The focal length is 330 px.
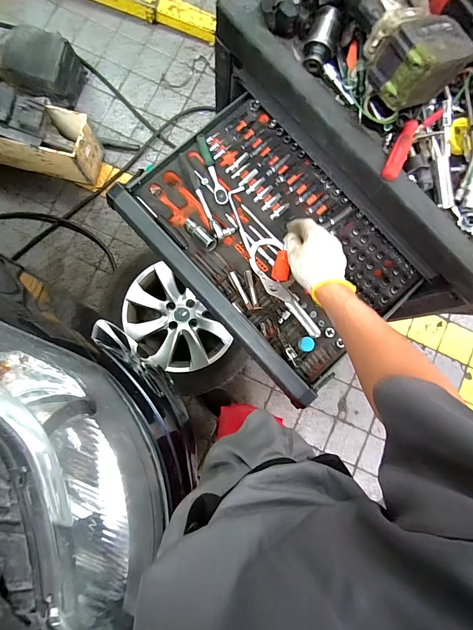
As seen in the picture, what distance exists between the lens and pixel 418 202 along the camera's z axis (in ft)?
1.680

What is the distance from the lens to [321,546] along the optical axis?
0.252 metres

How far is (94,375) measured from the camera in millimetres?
541

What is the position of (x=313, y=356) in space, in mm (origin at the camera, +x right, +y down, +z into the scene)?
(153, 83, 649)

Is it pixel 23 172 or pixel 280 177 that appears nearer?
pixel 280 177

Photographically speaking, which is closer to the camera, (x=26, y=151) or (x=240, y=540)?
(x=240, y=540)

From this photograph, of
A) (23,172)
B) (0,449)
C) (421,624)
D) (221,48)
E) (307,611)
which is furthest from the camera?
(23,172)

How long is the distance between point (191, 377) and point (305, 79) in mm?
970

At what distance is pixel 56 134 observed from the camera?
1283 millimetres

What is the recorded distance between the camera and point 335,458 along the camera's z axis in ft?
1.651

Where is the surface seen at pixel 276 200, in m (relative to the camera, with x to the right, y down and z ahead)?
(0.083, -0.240, 0.680)

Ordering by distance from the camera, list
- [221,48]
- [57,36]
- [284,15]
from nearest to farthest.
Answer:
[284,15], [221,48], [57,36]

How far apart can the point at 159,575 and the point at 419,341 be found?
149.4cm

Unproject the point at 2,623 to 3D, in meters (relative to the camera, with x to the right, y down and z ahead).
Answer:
(-0.318, 0.419, 0.441)

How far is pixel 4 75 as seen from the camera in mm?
1396

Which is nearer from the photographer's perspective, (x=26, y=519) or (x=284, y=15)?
(x=26, y=519)

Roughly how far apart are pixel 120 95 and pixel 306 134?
4.458 ft

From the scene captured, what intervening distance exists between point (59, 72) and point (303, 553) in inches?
69.98

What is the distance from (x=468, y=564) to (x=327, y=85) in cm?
62.6

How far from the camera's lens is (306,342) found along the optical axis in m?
0.640

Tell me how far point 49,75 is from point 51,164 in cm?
35.5

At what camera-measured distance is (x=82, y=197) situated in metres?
1.478

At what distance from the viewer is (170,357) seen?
1221mm
